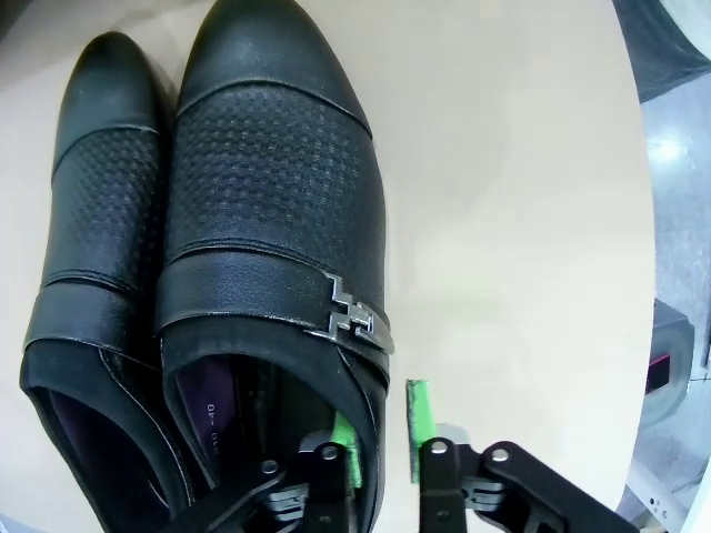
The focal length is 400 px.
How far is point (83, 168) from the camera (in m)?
0.146
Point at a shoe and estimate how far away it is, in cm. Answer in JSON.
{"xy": [272, 328], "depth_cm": 11.3}
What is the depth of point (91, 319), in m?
0.119
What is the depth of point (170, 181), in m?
0.146
